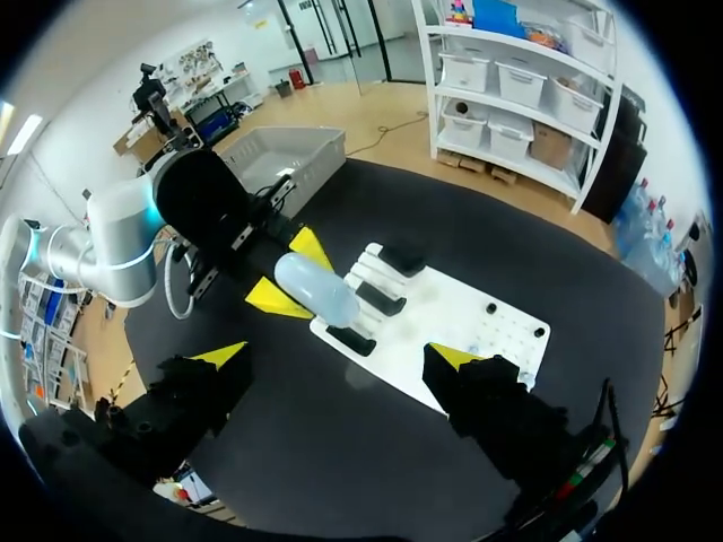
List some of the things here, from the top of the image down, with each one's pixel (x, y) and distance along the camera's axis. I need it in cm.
- white storage bin: [467, 131]; 122.7 cm
- white storage bin: [512, 134]; 101.5 cm
- gray plastic crate: [262, 156]; 62.2 cm
- cardboard box: [510, 177]; 125.5 cm
- white pegboard: [440, 308]; 28.1 cm

